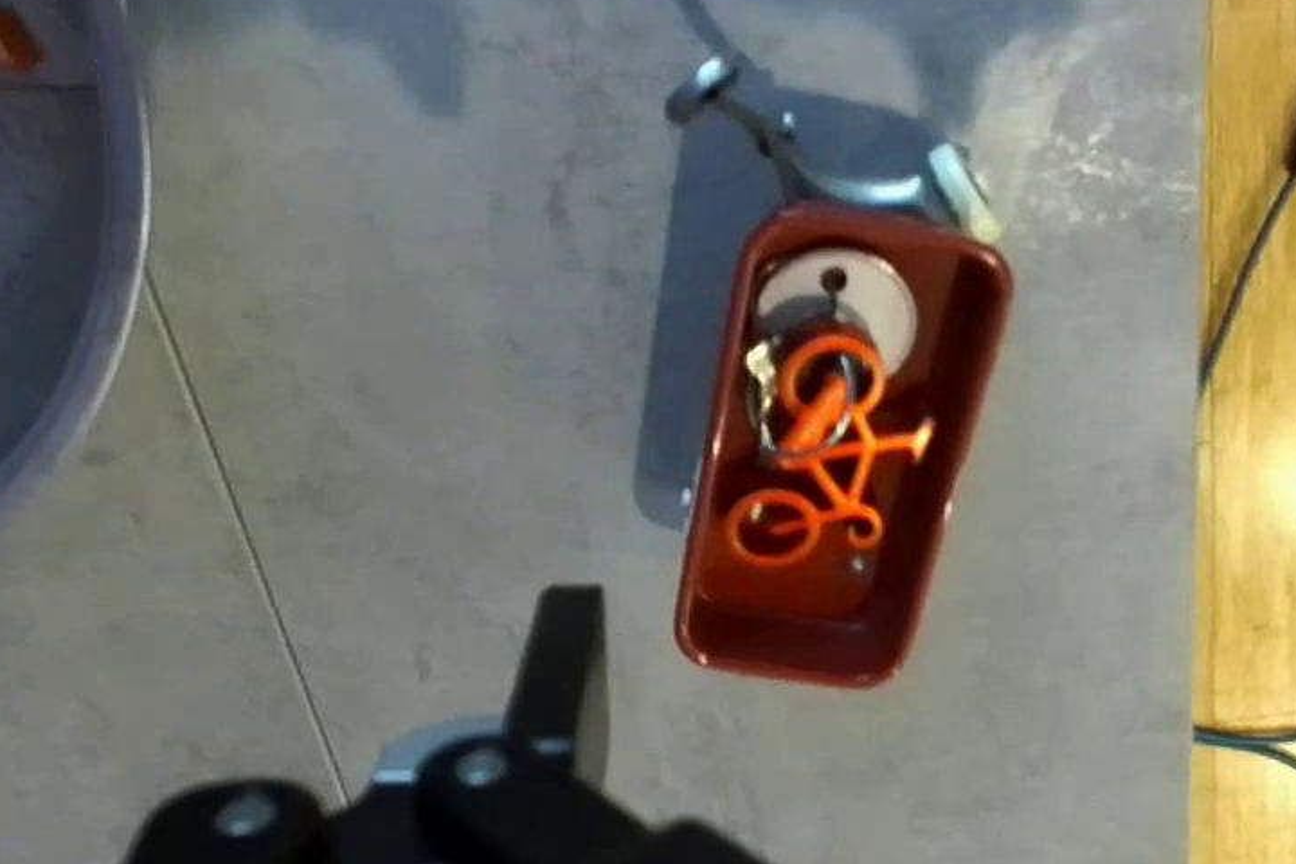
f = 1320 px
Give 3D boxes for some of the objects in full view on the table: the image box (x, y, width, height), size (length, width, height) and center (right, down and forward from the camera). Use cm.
- red rectangular tray: [675, 203, 337, 485]; [10.1, 5.0, 3.9]; [3.7, -0.1, 27.4] cm

